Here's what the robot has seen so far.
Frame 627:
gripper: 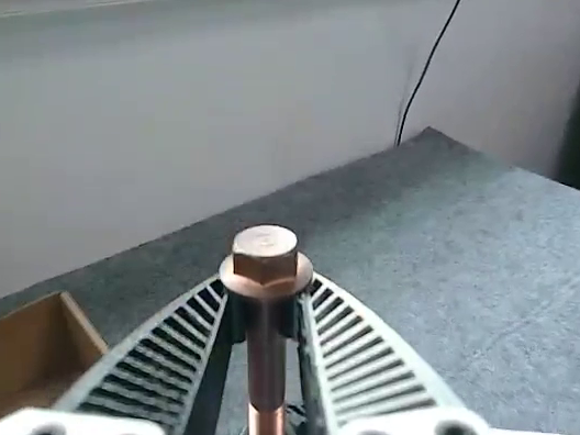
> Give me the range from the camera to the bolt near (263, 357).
It's about 126 mm away.
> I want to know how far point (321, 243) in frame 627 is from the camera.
Around 526 mm.
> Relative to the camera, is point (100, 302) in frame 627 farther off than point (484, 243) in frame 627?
No
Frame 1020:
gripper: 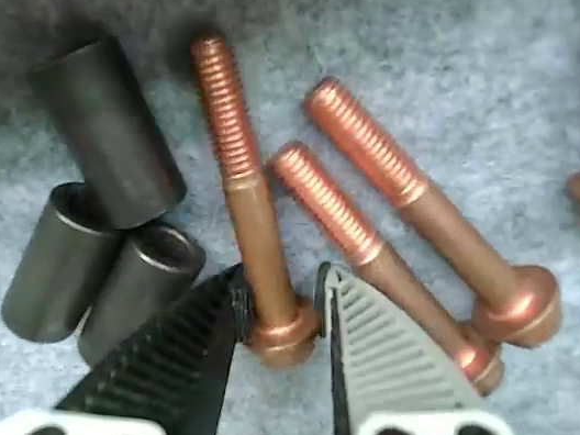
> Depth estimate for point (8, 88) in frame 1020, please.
87 mm or so.
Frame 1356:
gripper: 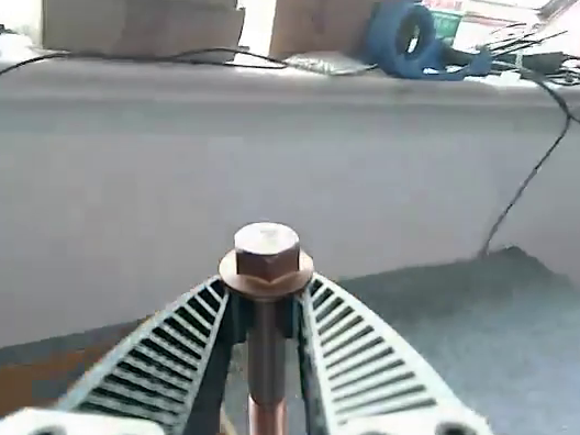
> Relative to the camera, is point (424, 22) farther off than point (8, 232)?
Yes
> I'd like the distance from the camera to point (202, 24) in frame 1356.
Looks like 379 mm.
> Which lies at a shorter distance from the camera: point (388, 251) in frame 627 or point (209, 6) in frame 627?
Point (209, 6) in frame 627 is nearer the lens.
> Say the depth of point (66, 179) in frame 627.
Around 433 mm.
